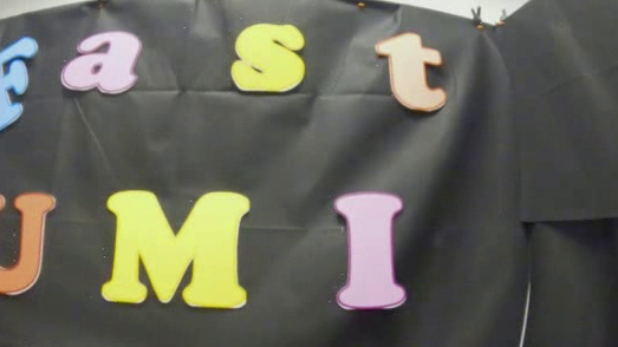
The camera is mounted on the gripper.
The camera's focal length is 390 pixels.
pixel (344, 202) distance to camera (meters): 0.887
pixel (358, 91) depth value (meters): 0.970
pixel (122, 44) distance from viewpoint (meters): 0.954
